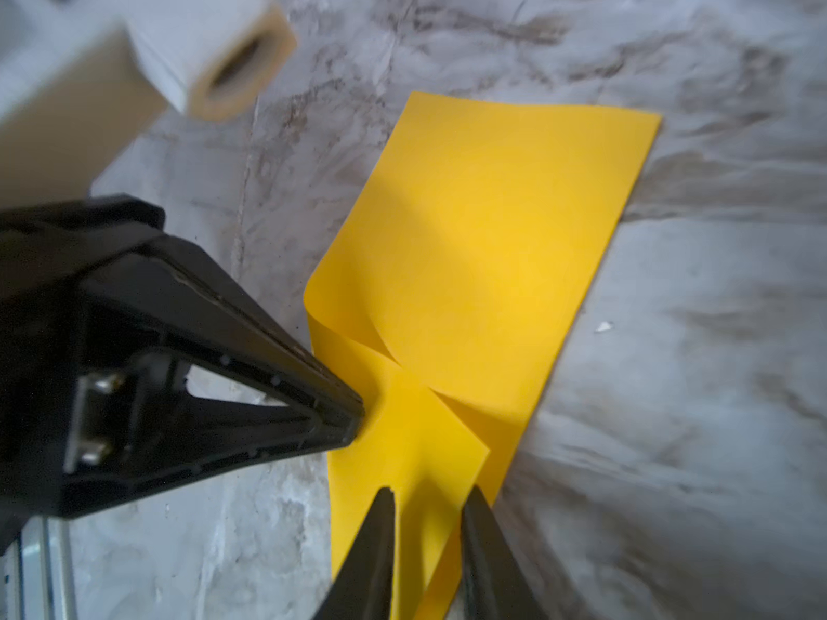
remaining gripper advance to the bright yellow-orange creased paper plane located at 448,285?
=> To be level with the bright yellow-orange creased paper plane located at 448,285, the gripper must still advance 5.0 centimetres.
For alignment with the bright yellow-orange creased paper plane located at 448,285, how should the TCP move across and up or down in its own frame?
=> In the gripper frame, pointing the fingers straight at the bright yellow-orange creased paper plane located at 448,285 calls for a shift of 0.8 centimetres right and 3.8 centimetres up.
